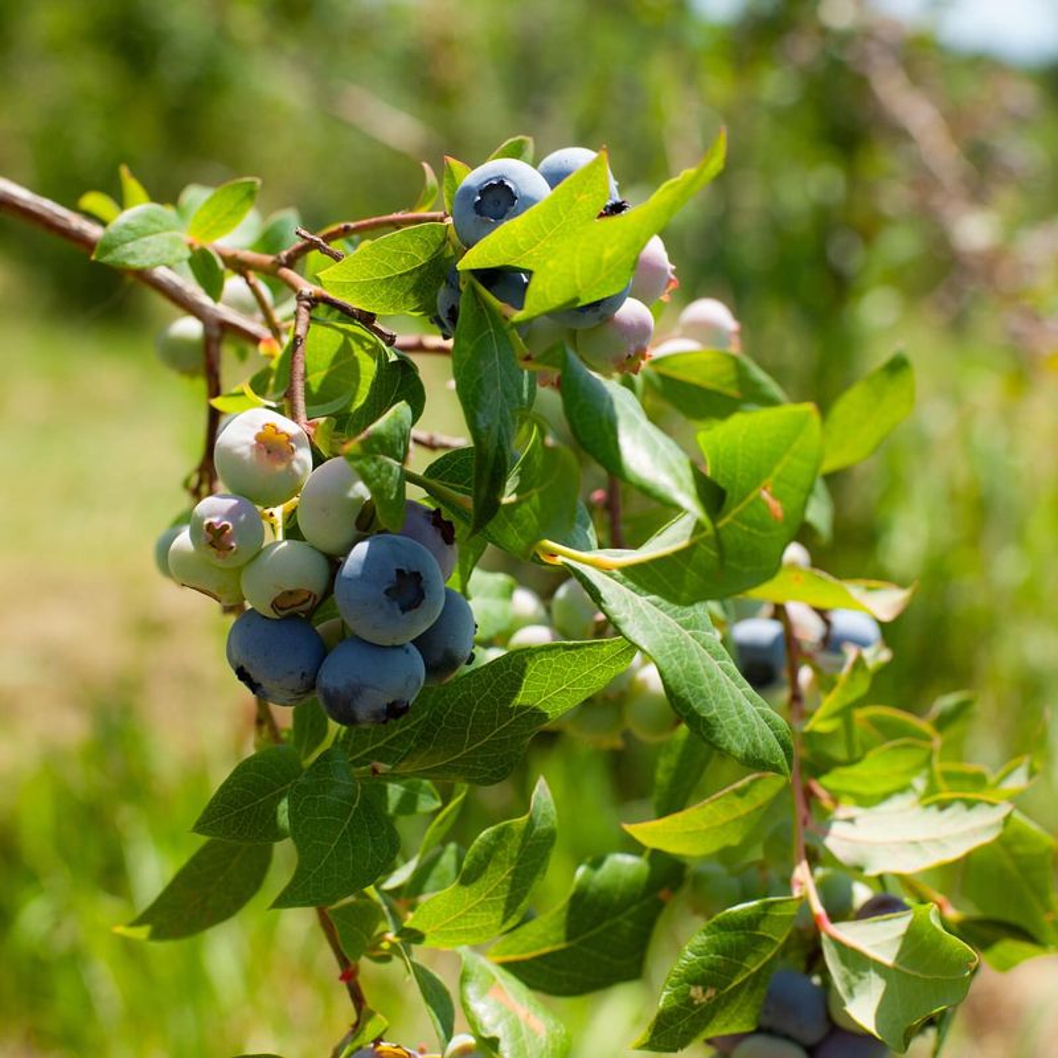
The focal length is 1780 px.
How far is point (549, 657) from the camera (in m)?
0.25
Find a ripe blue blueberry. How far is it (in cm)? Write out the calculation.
Location: (369, 681)
Edge pixels: (316, 692), (425, 671)
Size in pixels = √((425 - 316)² + (692 - 671)²) = 111 px
Physical size ≈ 1.4 cm
Distance from the camera = focal length · physical size / size in pixels = 1780 · 1.4 / 111 = 22.5 cm
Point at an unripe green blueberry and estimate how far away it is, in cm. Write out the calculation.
Location: (263, 456)
Edge pixels: (229, 422), (298, 491)
Size in pixels = √((298 - 229)² + (491 - 422)²) = 98 px
Physical size ≈ 1.3 cm
Distance from the camera = focal length · physical size / size in pixels = 1780 · 1.3 / 98 = 23.6 cm
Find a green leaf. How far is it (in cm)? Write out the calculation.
Location: (491, 713)
Edge pixels: (356, 763), (631, 650)
Size in pixels = √((631 - 356)² + (763 - 650)²) = 297 px
Physical size ≈ 4.1 cm
Distance from the camera = focal length · physical size / size in pixels = 1780 · 4.1 / 297 = 24.6 cm
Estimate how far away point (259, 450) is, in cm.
23.4
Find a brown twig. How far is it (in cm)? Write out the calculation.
Location: (355, 230)
Edge pixels: (277, 254), (446, 213)
Size in pixels = √((446 - 277)² + (254 - 213)²) = 174 px
Physical size ≈ 2.7 cm
Distance from the camera = focal length · physical size / size in pixels = 1780 · 2.7 / 174 = 27.6 cm
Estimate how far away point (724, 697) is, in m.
0.24
